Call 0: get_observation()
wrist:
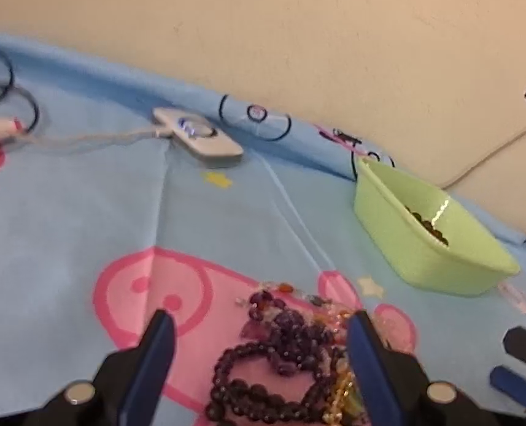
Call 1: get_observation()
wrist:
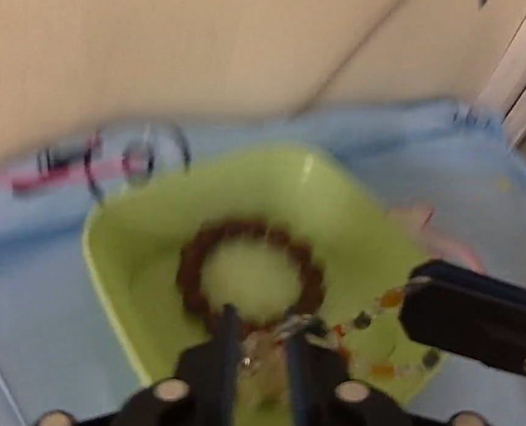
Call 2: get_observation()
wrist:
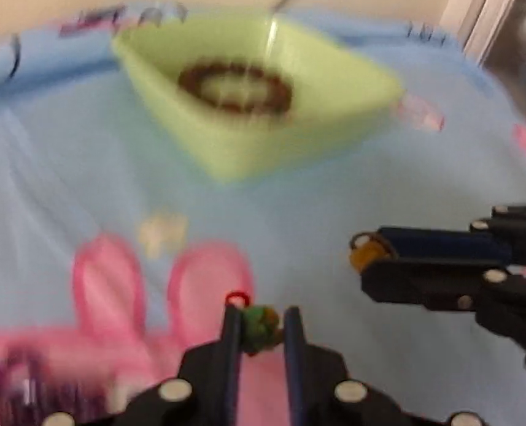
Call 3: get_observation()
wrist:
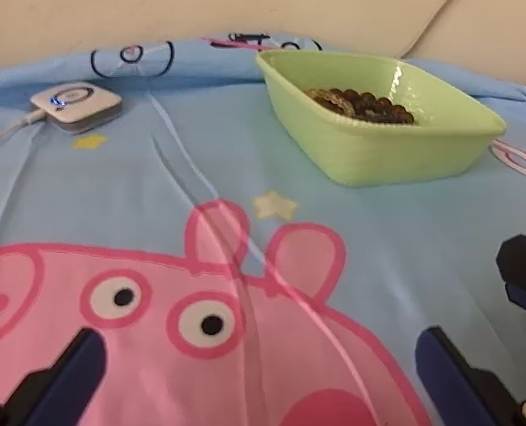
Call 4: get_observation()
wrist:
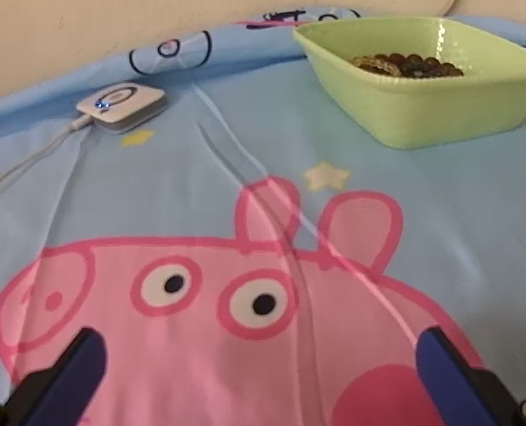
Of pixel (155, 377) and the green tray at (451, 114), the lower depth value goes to pixel (155, 377).
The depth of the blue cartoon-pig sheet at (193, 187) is 222 millimeters.
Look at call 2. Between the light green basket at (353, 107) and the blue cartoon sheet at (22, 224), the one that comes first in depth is the blue cartoon sheet.
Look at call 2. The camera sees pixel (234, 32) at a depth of 316 millimeters.
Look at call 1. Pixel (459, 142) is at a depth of 416 millimeters.
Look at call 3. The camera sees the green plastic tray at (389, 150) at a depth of 226 millimeters.
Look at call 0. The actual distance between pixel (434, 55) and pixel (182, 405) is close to 468 millimeters.
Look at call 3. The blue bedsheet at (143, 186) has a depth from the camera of 229 millimeters.
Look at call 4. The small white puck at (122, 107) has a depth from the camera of 302 millimeters.
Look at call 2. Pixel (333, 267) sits 198 millimeters from the camera.
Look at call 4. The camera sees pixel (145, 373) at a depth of 136 millimeters.
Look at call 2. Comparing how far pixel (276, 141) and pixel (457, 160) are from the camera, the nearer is pixel (276, 141).
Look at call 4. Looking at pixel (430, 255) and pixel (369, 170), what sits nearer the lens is pixel (430, 255).
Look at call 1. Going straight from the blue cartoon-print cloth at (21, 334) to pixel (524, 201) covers 540 millimeters.
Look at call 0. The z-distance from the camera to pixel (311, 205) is 359 millimeters.
